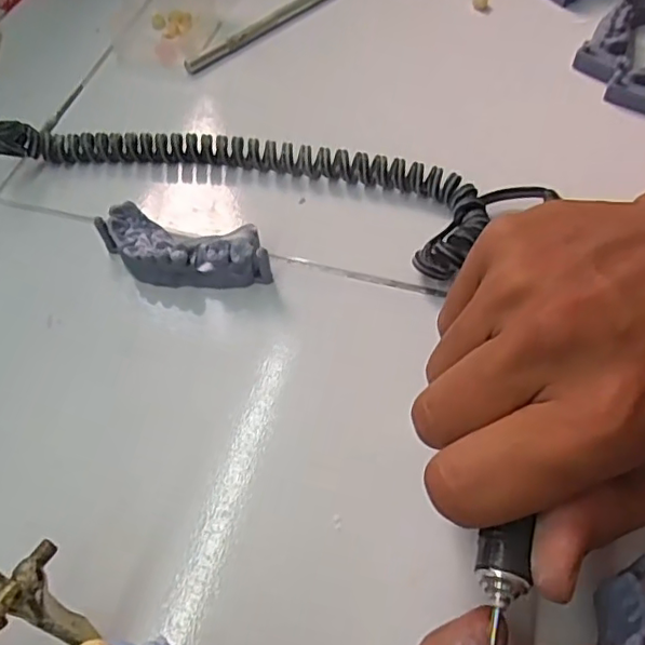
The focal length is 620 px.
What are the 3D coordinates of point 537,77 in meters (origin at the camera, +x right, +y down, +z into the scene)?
(0.174, -0.199, 0.492)

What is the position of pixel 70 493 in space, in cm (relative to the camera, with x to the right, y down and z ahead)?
(-9.6, 6.5, 24.4)

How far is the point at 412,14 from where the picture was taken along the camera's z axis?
0.413 metres

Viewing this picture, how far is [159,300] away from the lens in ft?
0.917

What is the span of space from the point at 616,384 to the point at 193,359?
165 millimetres

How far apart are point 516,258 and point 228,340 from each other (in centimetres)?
12.7

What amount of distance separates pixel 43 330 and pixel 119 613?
0.124 meters

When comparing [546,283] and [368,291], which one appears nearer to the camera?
[546,283]

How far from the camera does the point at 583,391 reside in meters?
0.172

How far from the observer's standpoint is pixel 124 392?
26.3 centimetres

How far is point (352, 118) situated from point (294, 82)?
0.065 m

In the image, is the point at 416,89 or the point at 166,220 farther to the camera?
the point at 416,89

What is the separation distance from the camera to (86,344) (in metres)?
0.273

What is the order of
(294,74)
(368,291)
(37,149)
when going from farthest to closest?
(294,74), (37,149), (368,291)

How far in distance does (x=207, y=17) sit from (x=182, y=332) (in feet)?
0.737

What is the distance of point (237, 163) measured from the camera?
12.42 inches

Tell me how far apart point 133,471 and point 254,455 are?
0.048 metres

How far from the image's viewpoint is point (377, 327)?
0.884 ft

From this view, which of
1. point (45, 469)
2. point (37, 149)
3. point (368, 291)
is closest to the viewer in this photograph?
point (45, 469)

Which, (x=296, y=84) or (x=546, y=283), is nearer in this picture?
(x=546, y=283)

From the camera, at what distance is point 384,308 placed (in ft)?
0.899

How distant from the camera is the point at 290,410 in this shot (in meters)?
0.251

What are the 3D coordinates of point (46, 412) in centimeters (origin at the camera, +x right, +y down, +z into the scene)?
(-11.4, 3.7, 26.2)
